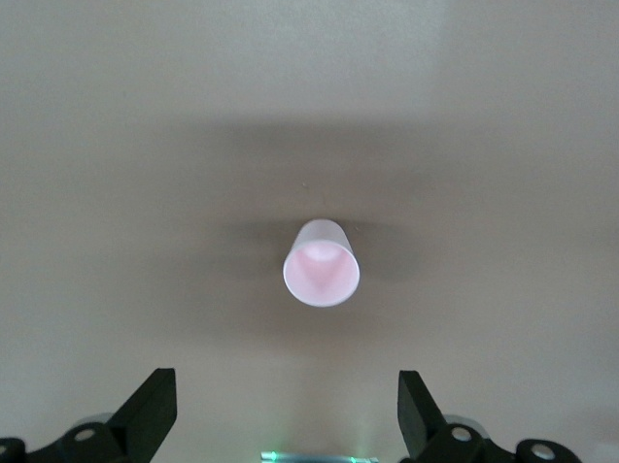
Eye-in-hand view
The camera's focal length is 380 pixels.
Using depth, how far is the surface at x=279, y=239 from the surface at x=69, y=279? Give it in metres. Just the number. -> 0.282
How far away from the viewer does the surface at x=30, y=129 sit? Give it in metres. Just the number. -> 0.407
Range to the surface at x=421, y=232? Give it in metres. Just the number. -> 0.445
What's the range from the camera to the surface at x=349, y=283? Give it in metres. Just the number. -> 0.393
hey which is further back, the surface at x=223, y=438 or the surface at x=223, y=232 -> surface at x=223, y=438
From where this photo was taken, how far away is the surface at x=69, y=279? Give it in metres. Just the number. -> 0.486
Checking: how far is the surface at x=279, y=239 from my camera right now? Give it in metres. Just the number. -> 0.455
